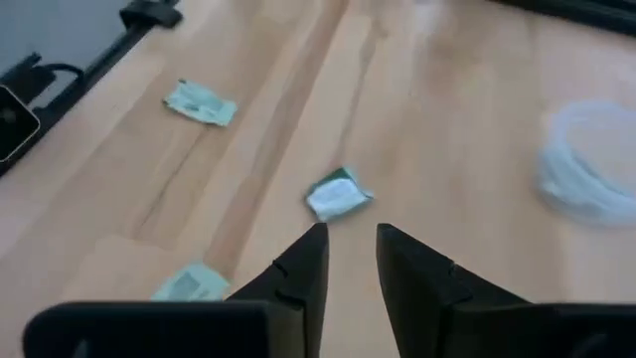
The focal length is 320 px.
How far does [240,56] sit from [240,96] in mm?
58

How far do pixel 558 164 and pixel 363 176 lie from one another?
15.0cm

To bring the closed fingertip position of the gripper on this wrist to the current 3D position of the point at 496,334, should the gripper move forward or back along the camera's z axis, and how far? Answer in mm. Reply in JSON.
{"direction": "back", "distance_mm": 64}

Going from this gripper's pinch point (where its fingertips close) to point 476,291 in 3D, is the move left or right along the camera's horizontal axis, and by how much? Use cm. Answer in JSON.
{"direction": "right", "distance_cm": 2.0}

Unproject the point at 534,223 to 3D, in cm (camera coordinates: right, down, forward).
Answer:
(17.6, 3.5, 26.4)

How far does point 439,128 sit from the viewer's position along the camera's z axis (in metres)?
0.31

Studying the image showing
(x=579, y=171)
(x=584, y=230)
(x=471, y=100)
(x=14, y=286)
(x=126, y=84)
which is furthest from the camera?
(x=471, y=100)

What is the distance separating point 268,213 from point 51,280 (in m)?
0.14

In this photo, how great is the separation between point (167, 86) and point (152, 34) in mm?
79

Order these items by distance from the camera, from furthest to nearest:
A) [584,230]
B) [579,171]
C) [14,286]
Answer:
1. [584,230]
2. [579,171]
3. [14,286]

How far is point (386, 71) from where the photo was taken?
34.2 cm

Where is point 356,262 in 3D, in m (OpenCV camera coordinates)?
(0.025, 0.057, 0.229)

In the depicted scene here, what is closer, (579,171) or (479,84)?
(579,171)

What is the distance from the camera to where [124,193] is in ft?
0.77

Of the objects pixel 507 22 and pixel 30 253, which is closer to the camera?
pixel 30 253

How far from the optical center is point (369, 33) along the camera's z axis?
375 millimetres

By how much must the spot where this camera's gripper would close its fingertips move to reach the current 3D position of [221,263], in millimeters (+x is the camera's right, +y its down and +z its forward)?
(-78, 37, 108)

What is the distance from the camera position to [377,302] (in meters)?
0.22

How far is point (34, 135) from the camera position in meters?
0.24

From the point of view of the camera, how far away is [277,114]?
0.957ft

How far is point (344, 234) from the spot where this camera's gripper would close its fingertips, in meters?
0.13

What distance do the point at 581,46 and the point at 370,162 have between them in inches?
14.27

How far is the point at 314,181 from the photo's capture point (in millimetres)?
259

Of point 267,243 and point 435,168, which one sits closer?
point 267,243

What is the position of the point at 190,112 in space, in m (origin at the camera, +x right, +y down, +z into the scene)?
(-0.112, -0.059, 0.278)

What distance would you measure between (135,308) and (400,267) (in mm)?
62

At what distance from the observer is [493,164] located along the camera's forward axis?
29.2 centimetres
